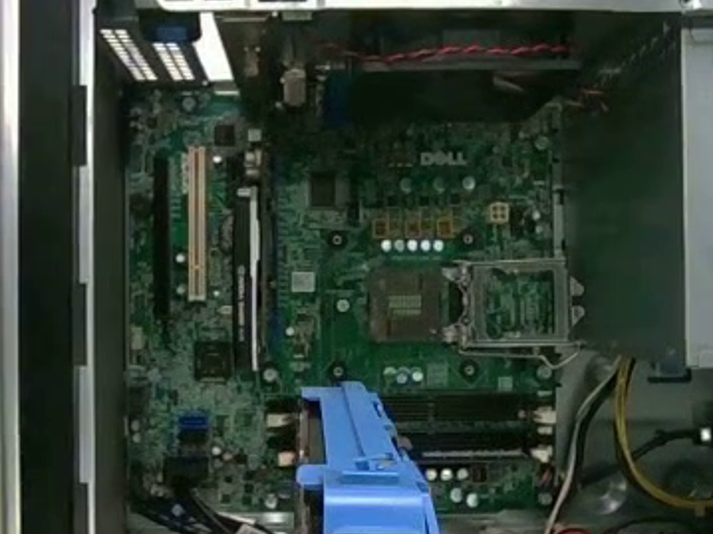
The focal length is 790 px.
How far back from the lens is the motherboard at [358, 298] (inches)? about 17.8 inches
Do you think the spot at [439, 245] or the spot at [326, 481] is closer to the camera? the spot at [326, 481]
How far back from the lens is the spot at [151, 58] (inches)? about 15.5 inches
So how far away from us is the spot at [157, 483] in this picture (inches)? about 17.1 inches
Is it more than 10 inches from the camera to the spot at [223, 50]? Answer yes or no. yes
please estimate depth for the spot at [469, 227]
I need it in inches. about 18.0 inches
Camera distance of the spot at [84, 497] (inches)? about 11.4 inches
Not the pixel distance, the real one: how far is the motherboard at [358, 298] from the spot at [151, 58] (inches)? about 6.7 inches
